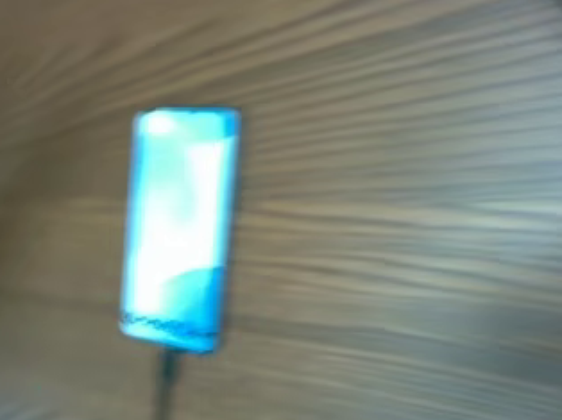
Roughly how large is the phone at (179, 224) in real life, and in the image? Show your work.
Physical span ≈ 16.0 cm
Opposite edges: (170, 347), (188, 108)
Span in the image = sqrt((188 - 170)^2 + (347 - 108)^2) = 240 px
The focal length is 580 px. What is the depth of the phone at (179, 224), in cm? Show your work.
Depth = focal length * physical span / span in the image = 580 * 16.0 / 240 = 38.7 cm
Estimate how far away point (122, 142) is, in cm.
41.5
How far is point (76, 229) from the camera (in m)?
0.438
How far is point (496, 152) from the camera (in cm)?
29.9
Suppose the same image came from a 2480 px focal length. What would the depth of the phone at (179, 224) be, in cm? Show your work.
Depth = focal length * physical span / span in the image = 2480 * 16.0 / 240 = 165.3 cm
